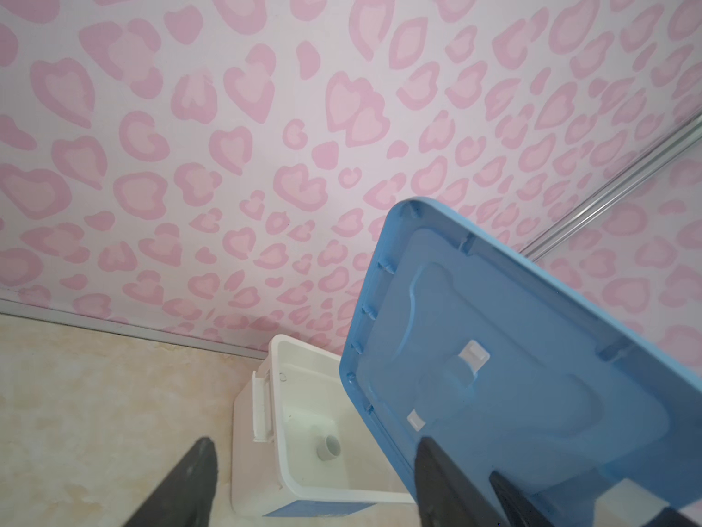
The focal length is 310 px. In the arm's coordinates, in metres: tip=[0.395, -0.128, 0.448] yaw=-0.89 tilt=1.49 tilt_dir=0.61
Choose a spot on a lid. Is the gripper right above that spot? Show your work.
Lid: at (529, 366)
Spot straight below the gripper: below the image
Error right in the image ≈ 0.180 m
Error up in the image ≈ 0.106 m
Image right, in the arm's axes = (cos(yaw), sin(yaw)) = (cos(-0.89), sin(-0.89)) = (0.629, -0.777)
Image up, in the arm's axes = (-sin(yaw), cos(yaw)) = (0.777, 0.629)
Move = error right * image right + error up * image up = 0.180 * (0.629, -0.777) + 0.106 * (0.777, 0.629) = (0.196, -0.073) m
Goal = tip + move = (0.395, -0.128) + (0.196, -0.073) = (0.591, -0.201) m
Distance to move = sqrt(0.196^2 + (-0.073)^2) = 0.209 m
Lined up (within 0.02 m)? 0.209 >= 0.02, so no
